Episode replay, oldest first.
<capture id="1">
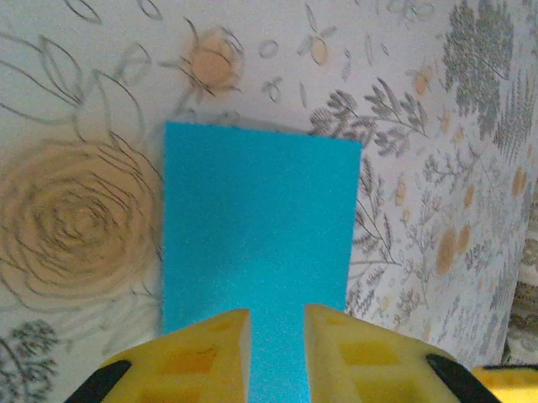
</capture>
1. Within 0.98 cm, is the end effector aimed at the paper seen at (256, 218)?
No
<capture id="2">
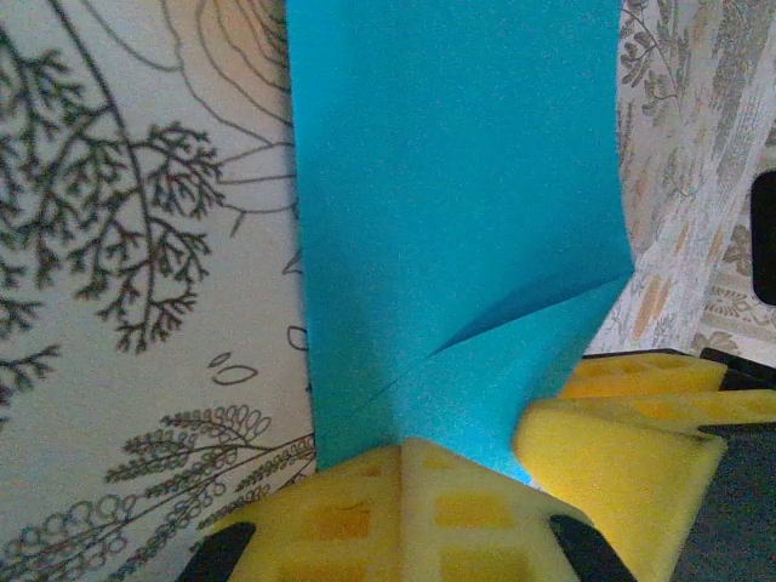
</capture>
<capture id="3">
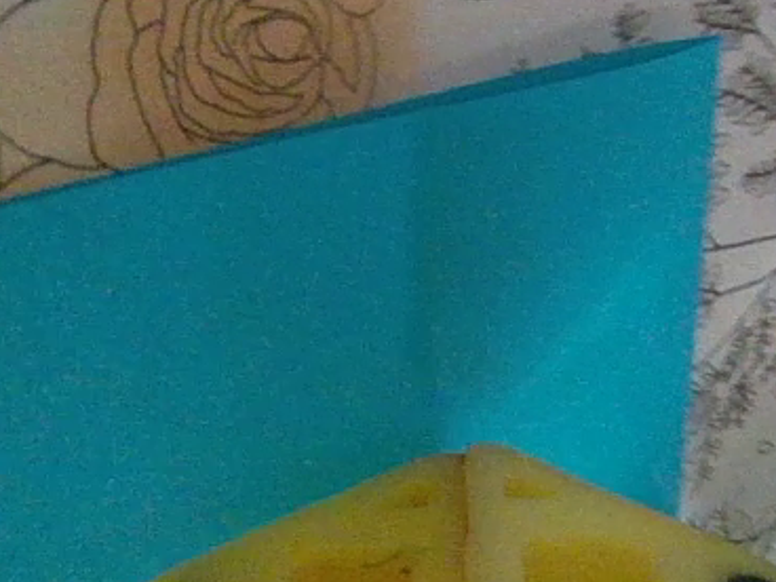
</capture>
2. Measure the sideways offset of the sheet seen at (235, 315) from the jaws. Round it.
2 cm to the left
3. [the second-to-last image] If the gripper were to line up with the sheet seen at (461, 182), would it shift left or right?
Right
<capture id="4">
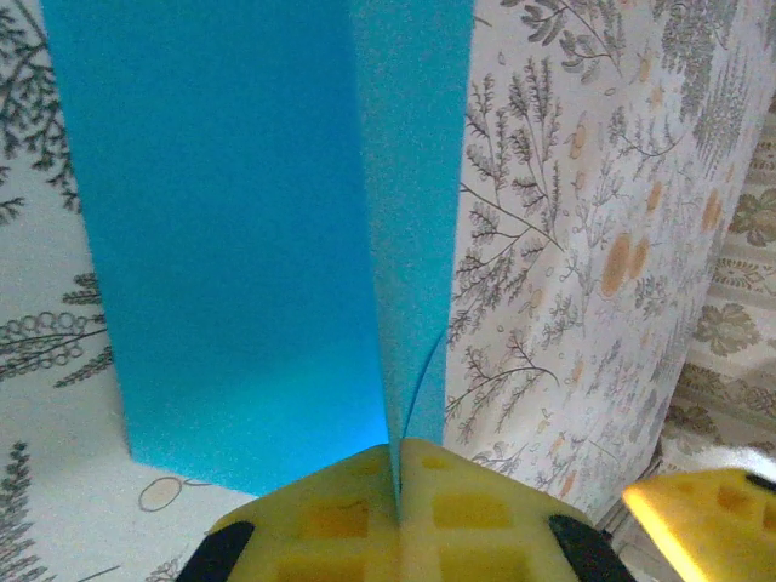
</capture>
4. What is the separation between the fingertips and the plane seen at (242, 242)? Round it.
5 cm
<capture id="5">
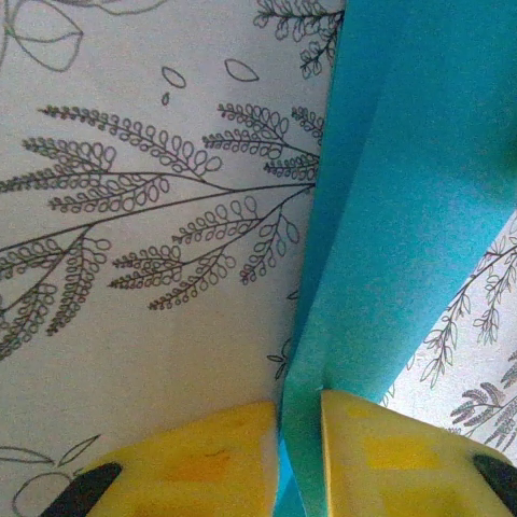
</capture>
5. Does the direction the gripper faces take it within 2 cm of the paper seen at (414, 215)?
No
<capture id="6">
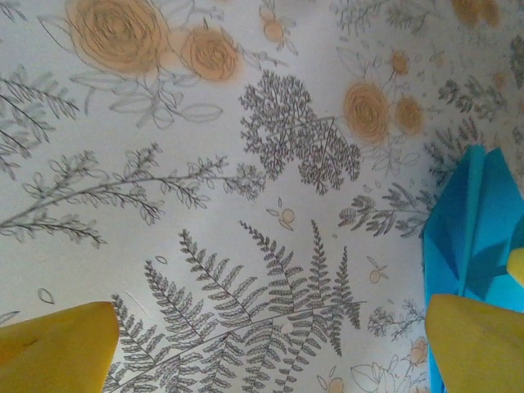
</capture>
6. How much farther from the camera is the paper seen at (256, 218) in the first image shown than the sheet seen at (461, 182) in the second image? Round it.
3 cm
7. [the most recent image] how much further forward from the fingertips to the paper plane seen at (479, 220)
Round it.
12 cm
